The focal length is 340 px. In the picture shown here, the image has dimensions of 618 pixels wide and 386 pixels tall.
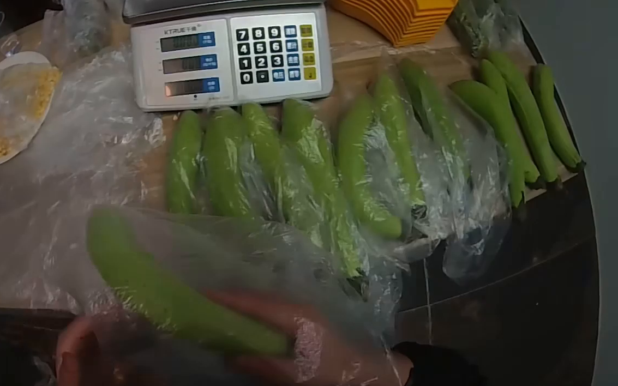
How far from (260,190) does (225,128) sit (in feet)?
0.305

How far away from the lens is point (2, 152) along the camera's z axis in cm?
38.0

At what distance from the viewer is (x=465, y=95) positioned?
483 millimetres

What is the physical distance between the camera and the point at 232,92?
43.2 centimetres

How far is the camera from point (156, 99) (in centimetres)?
42.1

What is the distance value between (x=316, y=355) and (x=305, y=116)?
28.8cm

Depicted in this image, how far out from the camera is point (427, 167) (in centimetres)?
43.2

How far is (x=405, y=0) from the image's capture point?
420 mm

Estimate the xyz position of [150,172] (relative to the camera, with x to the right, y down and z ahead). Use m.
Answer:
(-0.220, -0.027, 0.431)

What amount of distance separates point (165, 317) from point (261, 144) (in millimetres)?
263

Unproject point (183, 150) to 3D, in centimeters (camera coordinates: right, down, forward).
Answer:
(-15.6, -5.2, 39.8)

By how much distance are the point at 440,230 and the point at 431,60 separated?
0.952ft

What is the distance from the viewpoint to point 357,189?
15.98 inches

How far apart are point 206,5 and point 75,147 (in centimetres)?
29.7

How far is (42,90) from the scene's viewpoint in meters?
0.409

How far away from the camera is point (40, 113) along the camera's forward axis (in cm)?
40.9

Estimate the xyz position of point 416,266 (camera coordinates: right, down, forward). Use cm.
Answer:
(37.9, 25.2, 109.9)

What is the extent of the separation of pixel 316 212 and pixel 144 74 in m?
0.301
